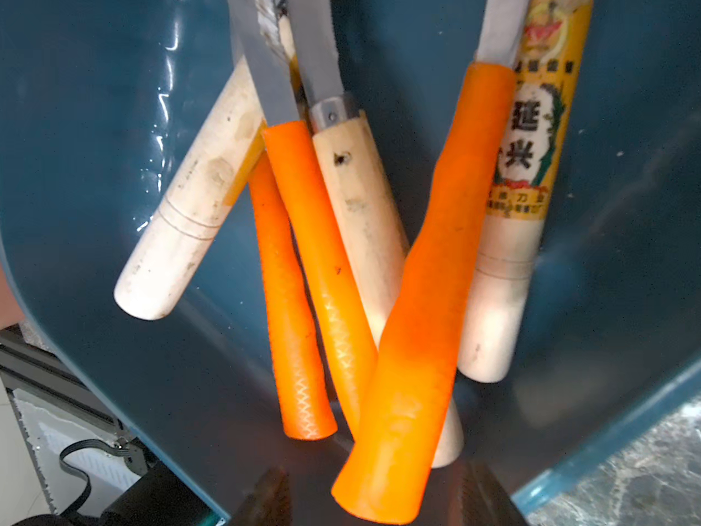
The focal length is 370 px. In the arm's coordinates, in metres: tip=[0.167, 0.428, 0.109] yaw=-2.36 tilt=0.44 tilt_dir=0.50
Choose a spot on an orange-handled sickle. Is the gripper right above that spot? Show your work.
Orange-handled sickle: pixel (379, 485)
Going straight down, the gripper lands at: (416, 409)
Offset right in the image ≈ -0.009 m
Offset up in the image ≈ -0.026 m
Image right, in the arm's axes = (cos(yaw), sin(yaw)) = (cos(-2.36), sin(-2.36)) = (-0.710, -0.704)
Image up, in the arm's axes = (-sin(yaw), cos(yaw)) = (0.704, -0.710)
Move = offset right × image right + offset up × image up = -0.009 × (-0.710, -0.704) + (-0.026) × (0.704, -0.710) = (-0.012, 0.025) m
New position = tip + move = (0.167, 0.428) + (-0.012, 0.025) = (0.155, 0.453) m
Length of the move = √((-0.012)² + 0.025²) = 0.028 m
Lined up (within 0.02 m)? 0.028 ≥ 0.02, so no
